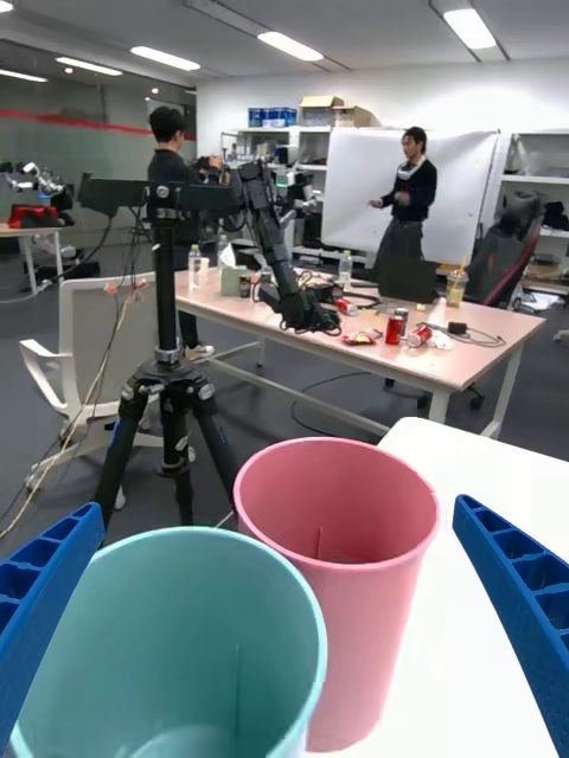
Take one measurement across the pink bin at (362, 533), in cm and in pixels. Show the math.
Actual size ≈ 21.9 cm
Edges: (314, 438), (389, 681)
Size in the image = √((389 - 314)² + (681 - 438)²) = 254 px
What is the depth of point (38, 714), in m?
0.26
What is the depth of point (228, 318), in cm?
197.6
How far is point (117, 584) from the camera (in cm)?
30.3
